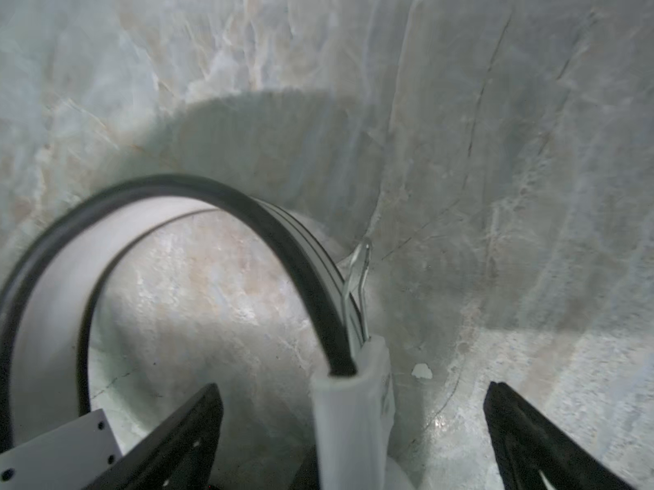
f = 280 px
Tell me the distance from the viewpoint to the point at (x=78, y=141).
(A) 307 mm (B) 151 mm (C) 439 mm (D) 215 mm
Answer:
(B) 151 mm
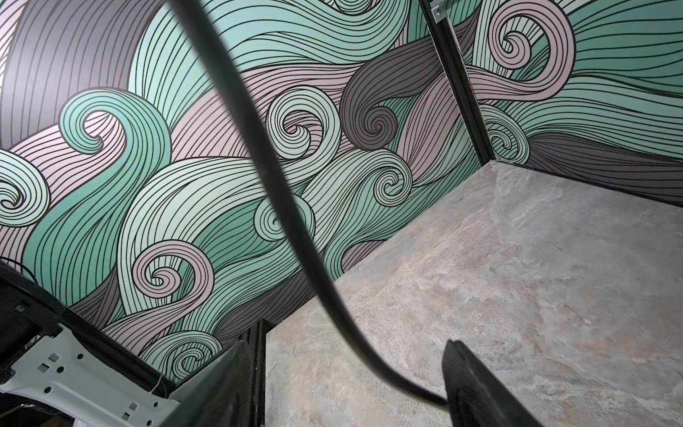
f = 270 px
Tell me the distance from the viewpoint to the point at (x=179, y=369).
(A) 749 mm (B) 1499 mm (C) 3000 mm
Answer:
(A) 749 mm
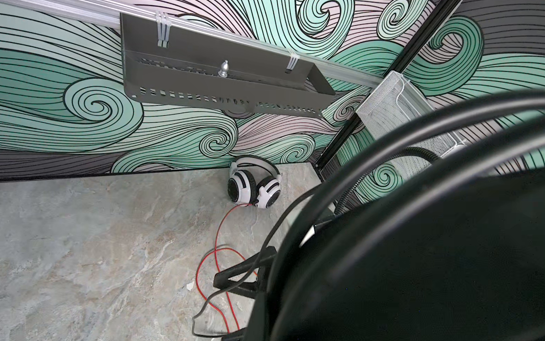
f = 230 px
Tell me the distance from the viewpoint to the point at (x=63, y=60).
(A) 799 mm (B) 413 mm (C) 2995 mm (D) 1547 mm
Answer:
(B) 413 mm
